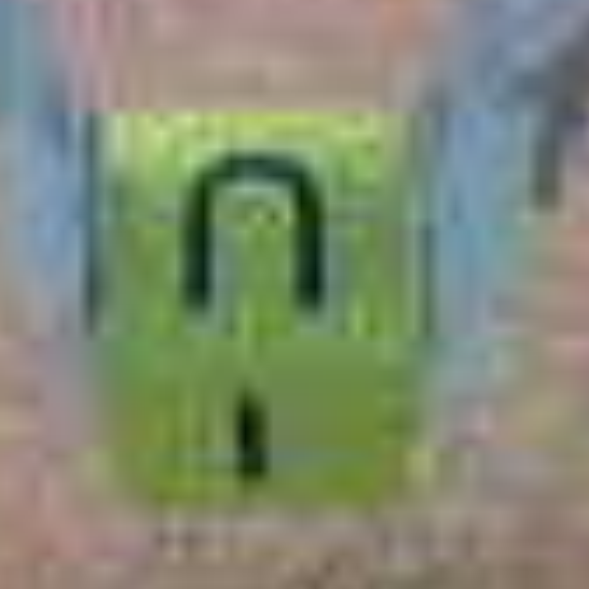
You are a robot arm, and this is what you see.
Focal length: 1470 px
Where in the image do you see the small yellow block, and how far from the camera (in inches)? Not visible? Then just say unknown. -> (273,315), 7 inches
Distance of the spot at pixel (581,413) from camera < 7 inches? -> No
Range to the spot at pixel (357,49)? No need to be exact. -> Approx. 13 inches
